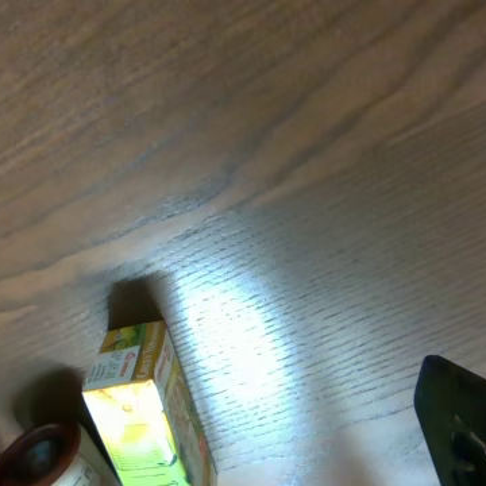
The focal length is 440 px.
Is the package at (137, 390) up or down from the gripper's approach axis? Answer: down
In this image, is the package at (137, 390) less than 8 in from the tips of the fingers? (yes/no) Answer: yes
